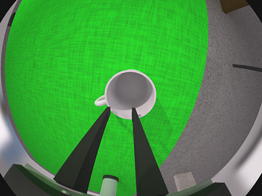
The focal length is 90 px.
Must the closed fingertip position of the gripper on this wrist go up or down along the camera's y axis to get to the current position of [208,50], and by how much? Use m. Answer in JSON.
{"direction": "up", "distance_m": 0.549}

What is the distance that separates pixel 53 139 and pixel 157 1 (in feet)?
2.11

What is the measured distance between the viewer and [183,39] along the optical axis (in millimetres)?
180

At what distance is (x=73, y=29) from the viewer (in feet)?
0.58

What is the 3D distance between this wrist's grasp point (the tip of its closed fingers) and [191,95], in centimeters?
20.3

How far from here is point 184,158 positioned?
1191 mm

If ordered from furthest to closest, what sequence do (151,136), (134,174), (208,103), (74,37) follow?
(208,103), (134,174), (151,136), (74,37)

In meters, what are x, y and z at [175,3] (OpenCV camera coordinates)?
(0.126, -0.267, 0.142)

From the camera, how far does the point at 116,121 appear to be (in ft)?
0.84

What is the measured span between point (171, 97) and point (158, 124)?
8.6 centimetres

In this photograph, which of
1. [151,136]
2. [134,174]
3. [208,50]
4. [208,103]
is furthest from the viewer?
[208,103]

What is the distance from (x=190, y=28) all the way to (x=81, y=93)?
351 millimetres

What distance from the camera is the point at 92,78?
219 millimetres

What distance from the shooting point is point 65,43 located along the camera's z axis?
0.19m

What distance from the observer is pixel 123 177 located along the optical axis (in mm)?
370

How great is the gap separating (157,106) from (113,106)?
12.4 cm

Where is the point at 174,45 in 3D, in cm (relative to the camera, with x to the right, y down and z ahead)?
(10.7, -12.9, 18.8)

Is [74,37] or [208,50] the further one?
[208,50]

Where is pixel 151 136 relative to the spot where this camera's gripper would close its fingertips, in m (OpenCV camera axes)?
(0.078, 0.098, 0.122)

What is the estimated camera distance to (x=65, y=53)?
0.648ft

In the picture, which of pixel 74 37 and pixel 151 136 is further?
pixel 151 136

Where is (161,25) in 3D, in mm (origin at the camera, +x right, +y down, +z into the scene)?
(76, -179, 172)

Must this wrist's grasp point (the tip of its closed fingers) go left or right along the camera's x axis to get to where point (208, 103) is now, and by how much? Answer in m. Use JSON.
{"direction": "right", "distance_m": 0.959}

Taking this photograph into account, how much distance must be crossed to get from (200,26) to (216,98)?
116.0 centimetres

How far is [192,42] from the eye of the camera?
0.592 ft

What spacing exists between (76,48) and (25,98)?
0.40m
